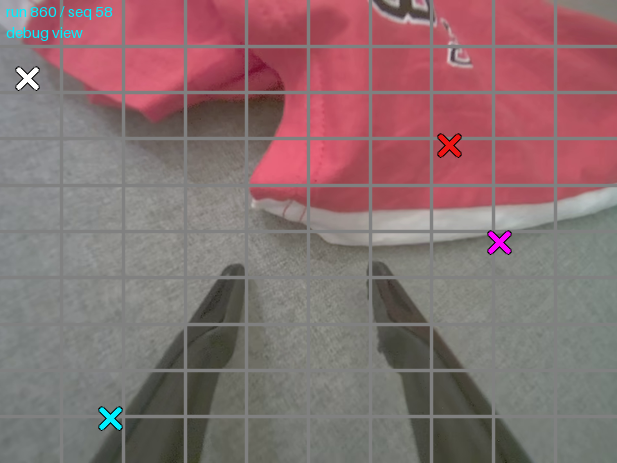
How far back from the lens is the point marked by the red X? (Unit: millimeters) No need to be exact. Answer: 116
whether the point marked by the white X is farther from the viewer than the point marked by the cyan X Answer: yep
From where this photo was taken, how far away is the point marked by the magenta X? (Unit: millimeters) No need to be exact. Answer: 145
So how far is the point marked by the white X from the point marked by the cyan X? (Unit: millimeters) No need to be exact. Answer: 139
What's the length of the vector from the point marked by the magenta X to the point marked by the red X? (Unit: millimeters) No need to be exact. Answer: 60
